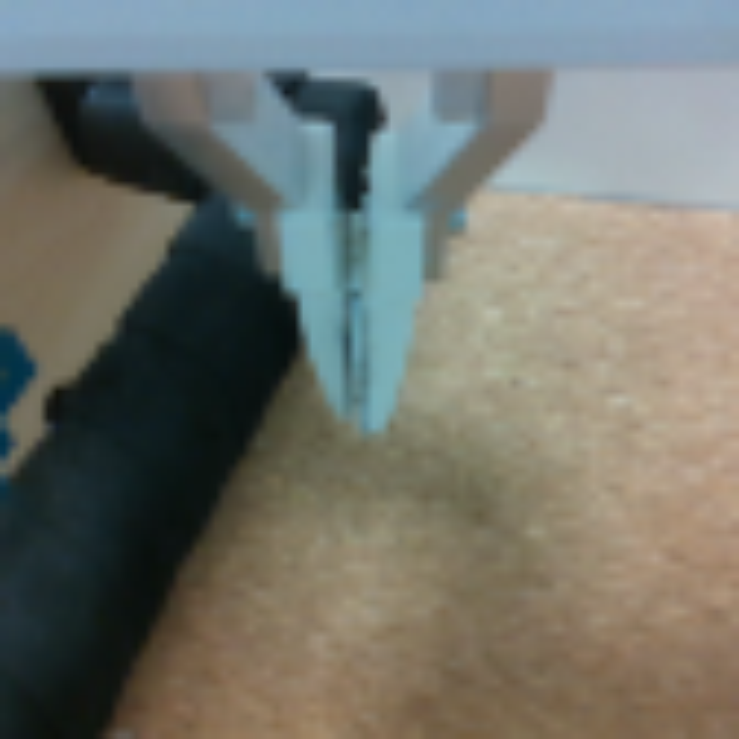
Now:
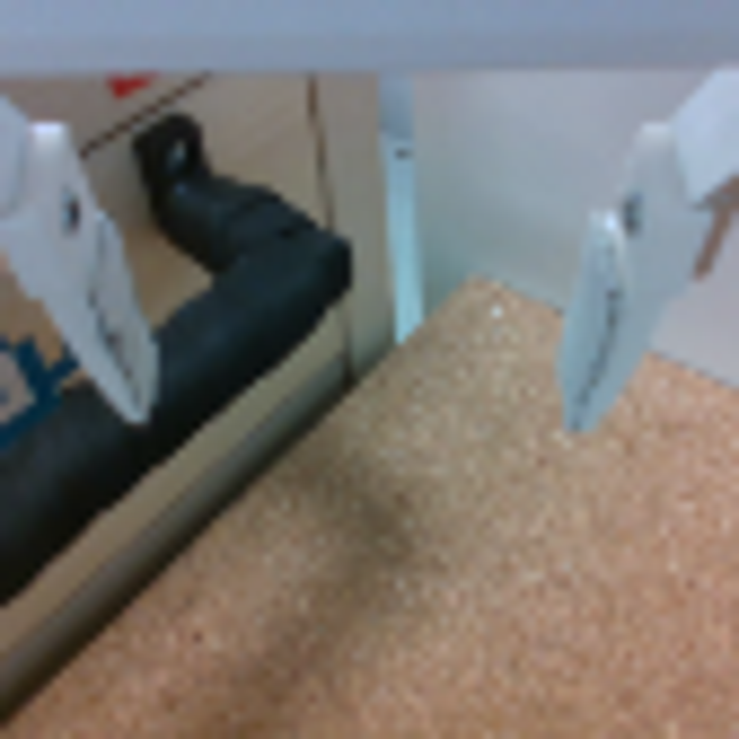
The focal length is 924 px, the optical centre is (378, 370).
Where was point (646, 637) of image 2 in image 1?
[484, 450]
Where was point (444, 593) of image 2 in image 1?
[265, 478]
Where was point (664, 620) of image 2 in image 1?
[498, 428]
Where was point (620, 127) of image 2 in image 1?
out of view
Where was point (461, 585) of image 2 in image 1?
[282, 463]
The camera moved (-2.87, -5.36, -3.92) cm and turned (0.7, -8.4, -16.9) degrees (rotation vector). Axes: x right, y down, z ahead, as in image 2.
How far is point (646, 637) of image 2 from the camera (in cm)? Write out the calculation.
In image 1: (484, 450)
Lens distortion: small
Corrected for the turn = (484, 450) rotated by (-0.7, 8.4, 16.9) degrees = (592, 512)
Disparity in y = 512 − 637 = -125 px
Pixels from centre = 512 − 370 = 142 px
Depth = (focal length × move down − pixels from centre × move ahead) / disparity = (924 × (-5.36) − 142 × (-3.92)) / (-125) = (-4952.64 − (-556.64)) / (-125) = -4396 / (-125) = 35.2 cm
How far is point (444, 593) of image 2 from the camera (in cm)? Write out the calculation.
In image 1: (265, 478)
Lens distortion: small
Corrected for the turn = (265, 478) rotated by (-0.7, 8.4, 16.9) degrees = (371, 471)
Disparity in y = 471 − 593 = -122 px
Pixels from centre = 471 − 370 = 101 px
Depth = (focal length × move down − pixels from centre × move ahead) / disparity = (924 × (-5.36) − 101 × (-3.92)) / (-122) = (-4952.64 − (-395.92)) / (-122) = -4556.72 / (-122) = 37.4 cm
